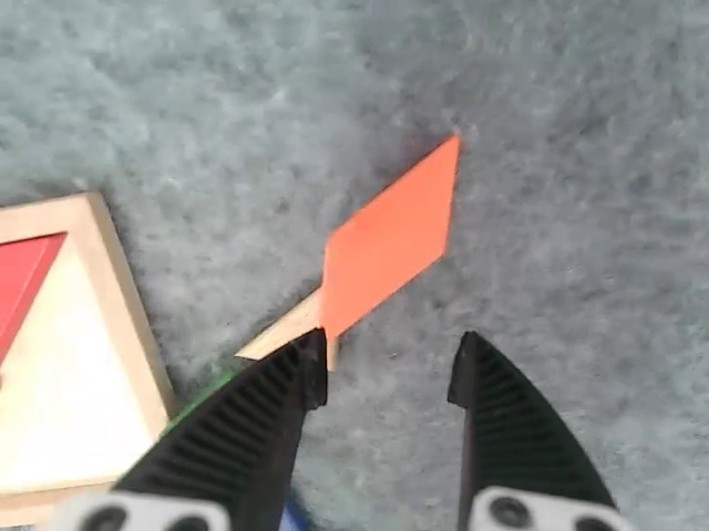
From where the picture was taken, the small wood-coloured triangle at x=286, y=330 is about 17.3 cm away.
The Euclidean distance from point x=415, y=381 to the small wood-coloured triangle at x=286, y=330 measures 5.0 cm.
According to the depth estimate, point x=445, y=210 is 14.9 cm from the camera.
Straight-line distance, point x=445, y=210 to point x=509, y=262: 3.0 cm.
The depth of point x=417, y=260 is 15.5 cm.
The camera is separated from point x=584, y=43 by 13.7 cm.
